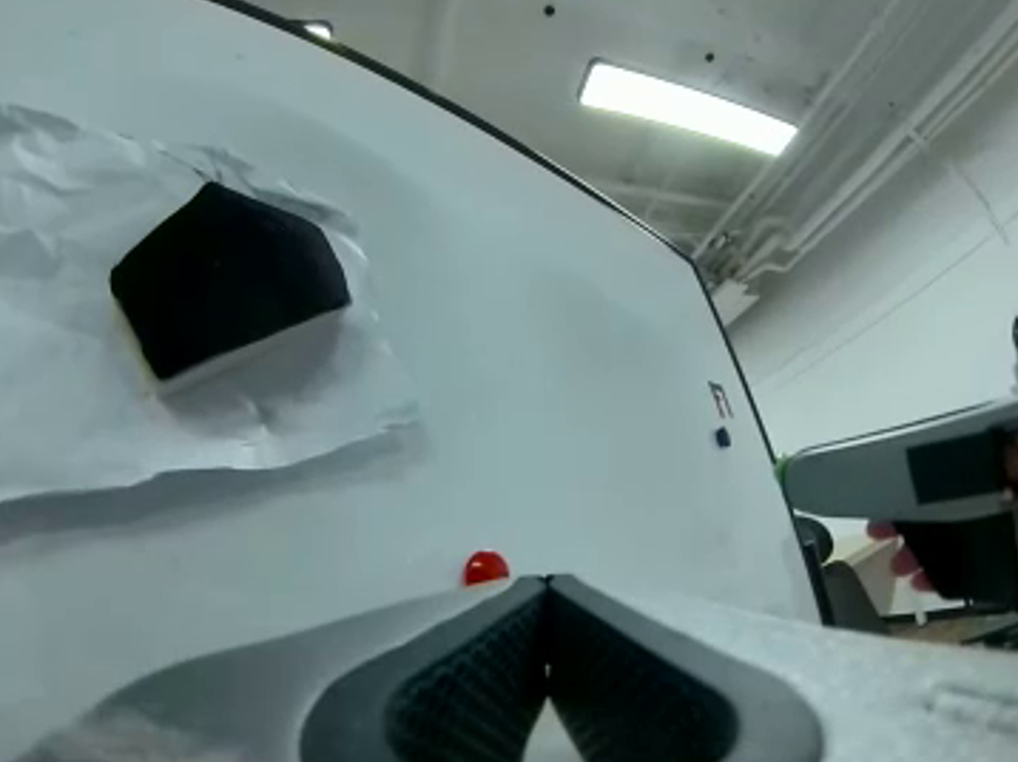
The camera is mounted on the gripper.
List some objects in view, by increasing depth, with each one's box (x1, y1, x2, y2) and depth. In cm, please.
- small red ball: [464, 552, 512, 589], 22.4 cm
- fluorescent ceiling light: [580, 63, 796, 156], 159.3 cm

